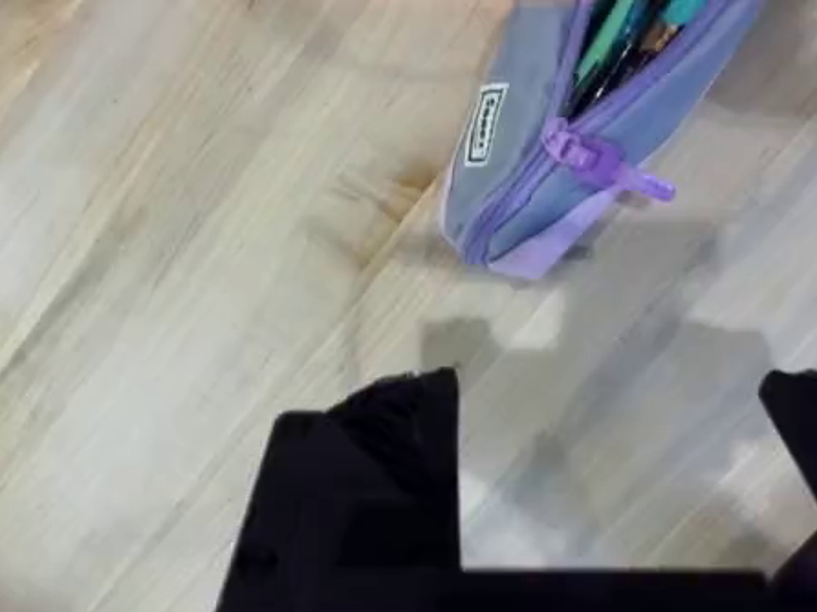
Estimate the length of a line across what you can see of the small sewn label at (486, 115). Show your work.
Real size ≈ 4.0 cm
Edges: (473, 165), (495, 82)
Size in the image = √((495 - 473)² + (165 - 82)²) = 86 px
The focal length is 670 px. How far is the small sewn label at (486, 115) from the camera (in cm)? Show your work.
Depth = focal length · real size / size in the image = 670 · 4.0 / 86 = 31.2 cm
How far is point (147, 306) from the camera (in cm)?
40.1
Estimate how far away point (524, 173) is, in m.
0.293
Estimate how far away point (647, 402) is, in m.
0.375
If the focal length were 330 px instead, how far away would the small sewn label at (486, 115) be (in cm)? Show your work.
Depth = focal length · real size / size in the image = 330 · 4.0 / 86 = 15.3 cm
